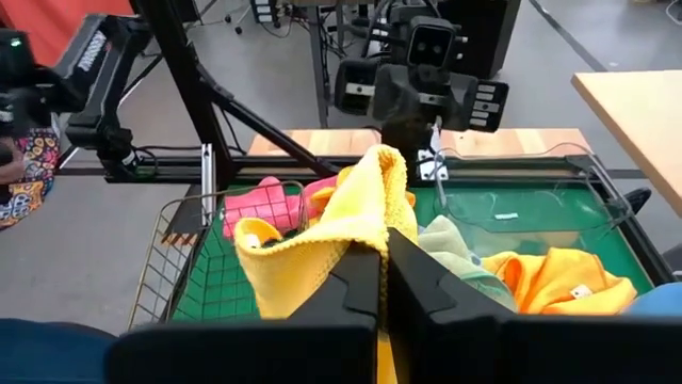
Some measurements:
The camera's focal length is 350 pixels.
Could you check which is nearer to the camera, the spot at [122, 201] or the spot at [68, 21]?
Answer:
spot at [122, 201]
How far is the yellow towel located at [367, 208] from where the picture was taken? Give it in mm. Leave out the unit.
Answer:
110
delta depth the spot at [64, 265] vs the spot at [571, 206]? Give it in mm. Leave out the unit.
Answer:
1149
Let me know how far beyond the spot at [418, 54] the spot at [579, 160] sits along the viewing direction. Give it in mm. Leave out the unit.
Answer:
265
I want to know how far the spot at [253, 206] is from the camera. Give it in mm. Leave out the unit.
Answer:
658
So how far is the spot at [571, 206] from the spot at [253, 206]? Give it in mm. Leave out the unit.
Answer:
583
